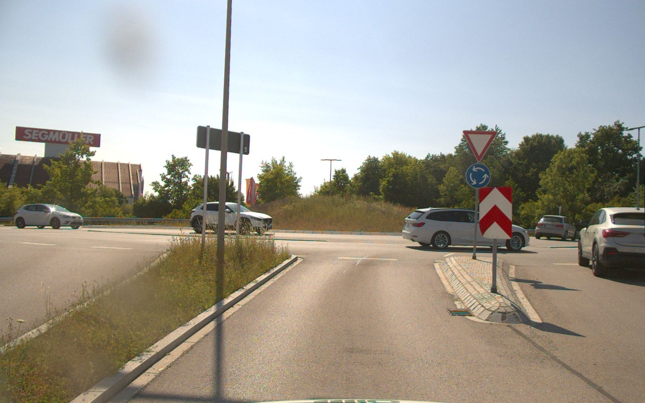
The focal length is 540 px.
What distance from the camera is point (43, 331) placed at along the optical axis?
18.1 feet

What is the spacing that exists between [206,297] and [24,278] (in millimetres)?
4415

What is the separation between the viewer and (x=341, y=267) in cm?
1260

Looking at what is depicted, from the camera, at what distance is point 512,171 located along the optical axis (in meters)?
76.5

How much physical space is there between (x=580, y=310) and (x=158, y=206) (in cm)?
6626

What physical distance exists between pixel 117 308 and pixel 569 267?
11408 mm

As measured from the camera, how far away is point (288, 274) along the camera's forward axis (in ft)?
36.4

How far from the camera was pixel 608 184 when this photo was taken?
67139mm

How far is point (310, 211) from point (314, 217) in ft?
5.50

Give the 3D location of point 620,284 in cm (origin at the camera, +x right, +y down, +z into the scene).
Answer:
(584, 165, 1083)

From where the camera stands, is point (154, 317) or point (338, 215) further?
point (338, 215)

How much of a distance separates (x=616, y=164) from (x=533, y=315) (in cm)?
7127

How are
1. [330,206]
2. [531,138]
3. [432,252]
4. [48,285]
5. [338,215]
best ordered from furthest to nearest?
[531,138] > [330,206] > [338,215] > [432,252] > [48,285]

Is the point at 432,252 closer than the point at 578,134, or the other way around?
the point at 432,252

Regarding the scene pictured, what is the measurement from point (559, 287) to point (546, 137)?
72644mm

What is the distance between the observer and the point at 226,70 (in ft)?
40.2

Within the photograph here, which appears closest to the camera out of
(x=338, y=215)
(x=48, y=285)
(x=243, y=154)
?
(x=48, y=285)

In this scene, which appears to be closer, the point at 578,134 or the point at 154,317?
the point at 154,317

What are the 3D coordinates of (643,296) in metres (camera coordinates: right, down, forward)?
(5.42, 1.61, 9.31)

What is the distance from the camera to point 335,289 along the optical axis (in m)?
9.37

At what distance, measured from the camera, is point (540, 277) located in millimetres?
11542

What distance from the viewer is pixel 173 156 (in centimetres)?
7441

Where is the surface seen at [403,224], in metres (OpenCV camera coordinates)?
(2.73, 0.89, 19.58)
